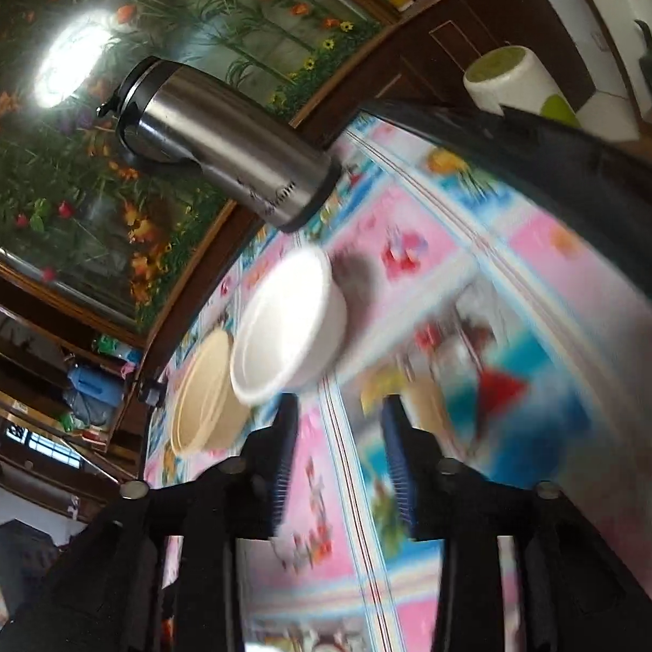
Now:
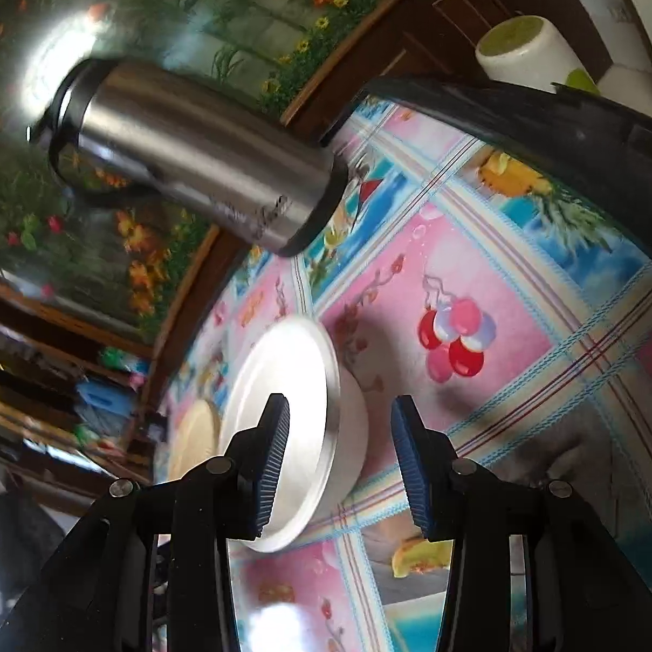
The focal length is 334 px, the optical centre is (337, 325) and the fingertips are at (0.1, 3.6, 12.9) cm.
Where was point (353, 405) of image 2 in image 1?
[337, 302]
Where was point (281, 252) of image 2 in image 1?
[286, 227]
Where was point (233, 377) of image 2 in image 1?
[237, 328]
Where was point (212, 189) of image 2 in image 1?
[239, 173]
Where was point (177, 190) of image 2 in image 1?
[213, 171]
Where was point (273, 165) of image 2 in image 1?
[286, 159]
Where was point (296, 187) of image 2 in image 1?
[301, 178]
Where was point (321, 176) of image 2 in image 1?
[321, 170]
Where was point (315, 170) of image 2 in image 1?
[317, 166]
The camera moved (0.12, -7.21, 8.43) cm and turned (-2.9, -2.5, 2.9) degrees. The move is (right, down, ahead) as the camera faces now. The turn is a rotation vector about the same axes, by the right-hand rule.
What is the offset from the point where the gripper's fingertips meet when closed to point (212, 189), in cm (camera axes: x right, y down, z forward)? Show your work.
Match in image 1: (239, 173)
Lens distortion: significant, but it mostly cancels in the depth
With the camera's turn undone = (239, 173) rotated by (2.9, 2.5, -2.9) degrees = (244, 159)
Parallax in x = 244 − 212 = 32 px
Pixels from centre = 244 − 337 = -93 px
Depth = (focal length × move right − pixels from centre × move ahead) / parallax = (334 × 0.12 − (-93) × 8.43) / 32 = (40.08 − (-783.99)) / 32 = 824.07 / 32 = 25.8 cm
Right of the camera ≈ -10.9 cm
Down from the camera ≈ -11.8 cm
From the fingertips = (right, down, depth) − fingertips = (-10.9, -11.8, 25.8) − (0.1, 3.6, 12.9) = (-11.0, -15.4, 12.9) cm
Would closing now pinch that exact spot? no
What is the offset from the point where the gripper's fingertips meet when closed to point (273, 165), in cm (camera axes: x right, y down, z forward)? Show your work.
Match in image 1: (286, 159)
Lens distortion: too large to triangulate
Estimated depth ≈ 26.4 cm
Right of the camera ≈ -5.7 cm
Down from the camera ≈ -14.0 cm
From the fingertips = (right, down, depth) − fingertips = (-5.7, -14.0, 26.4) − (0.1, 3.6, 12.9) = (-5.8, -17.6, 13.5) cm
Would closing now pinch that exact spot? no
